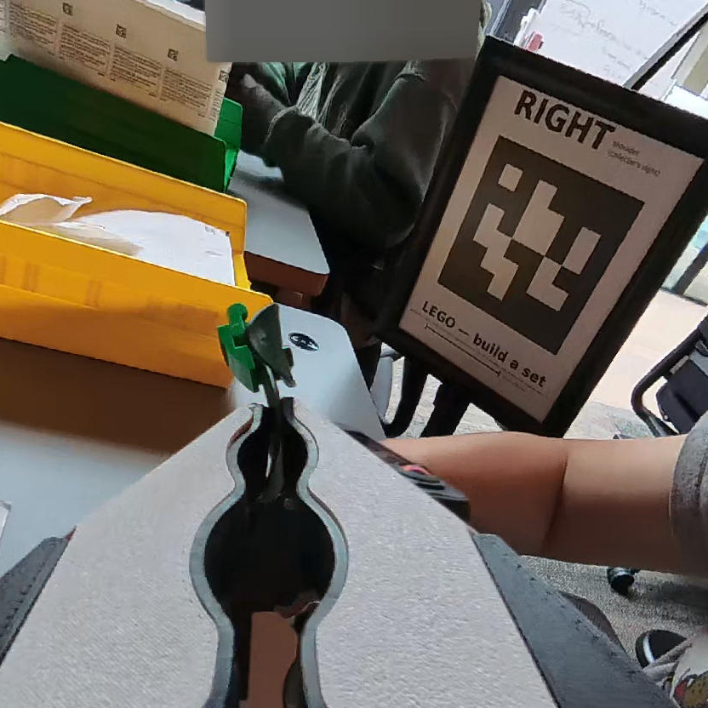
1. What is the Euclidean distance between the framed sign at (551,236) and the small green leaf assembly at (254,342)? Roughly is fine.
60cm
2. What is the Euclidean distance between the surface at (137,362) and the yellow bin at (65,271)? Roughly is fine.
10cm
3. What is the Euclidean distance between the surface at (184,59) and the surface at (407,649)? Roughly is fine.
80cm
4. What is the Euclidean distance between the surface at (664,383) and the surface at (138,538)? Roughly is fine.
225cm
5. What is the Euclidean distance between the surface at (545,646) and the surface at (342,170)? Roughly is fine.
102cm
